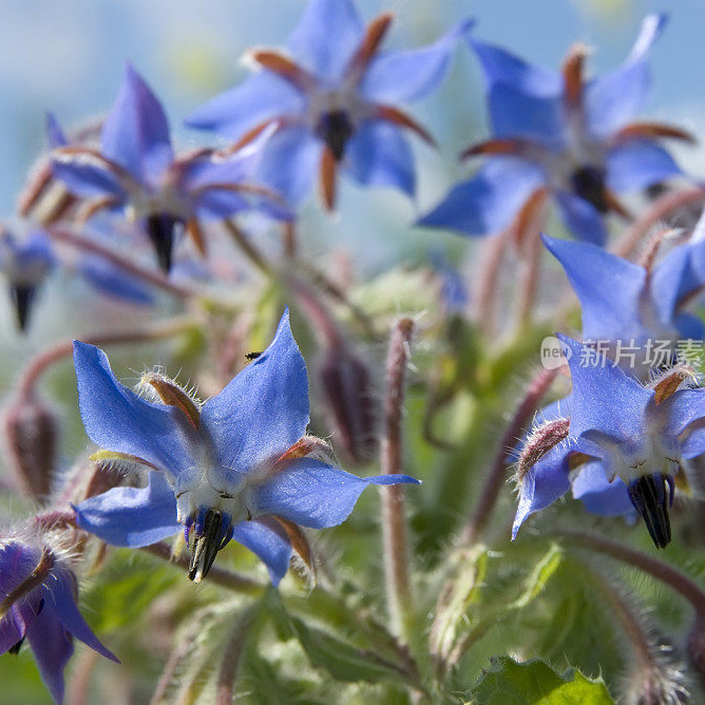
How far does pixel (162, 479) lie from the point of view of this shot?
4.8 in.
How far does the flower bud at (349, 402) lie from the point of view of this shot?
6.1 in.
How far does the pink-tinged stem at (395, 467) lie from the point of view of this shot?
5.4 in.
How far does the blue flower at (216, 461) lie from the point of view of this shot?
4.8 in.
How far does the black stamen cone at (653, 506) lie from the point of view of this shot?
4.8 in.
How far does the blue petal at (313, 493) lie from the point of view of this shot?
4.7 in.
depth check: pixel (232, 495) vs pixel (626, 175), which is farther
Pixel (626, 175).
